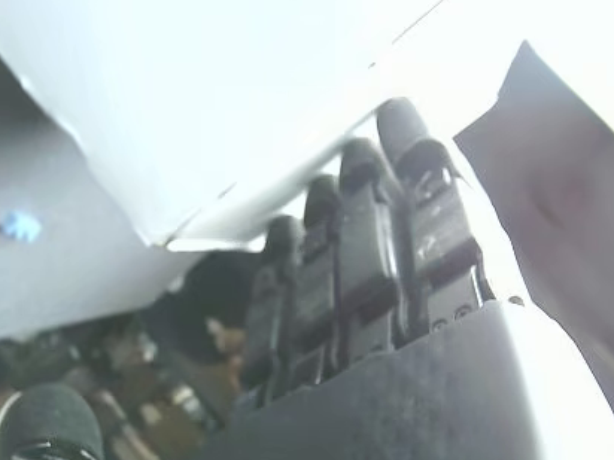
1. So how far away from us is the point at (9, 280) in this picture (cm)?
44.2 cm
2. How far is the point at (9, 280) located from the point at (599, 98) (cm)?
54.4 cm
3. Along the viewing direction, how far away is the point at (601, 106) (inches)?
17.5 in
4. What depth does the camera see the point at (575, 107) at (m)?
0.463 m
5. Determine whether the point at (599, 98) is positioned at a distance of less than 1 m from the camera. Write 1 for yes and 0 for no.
1
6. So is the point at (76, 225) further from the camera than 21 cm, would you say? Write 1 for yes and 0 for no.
1
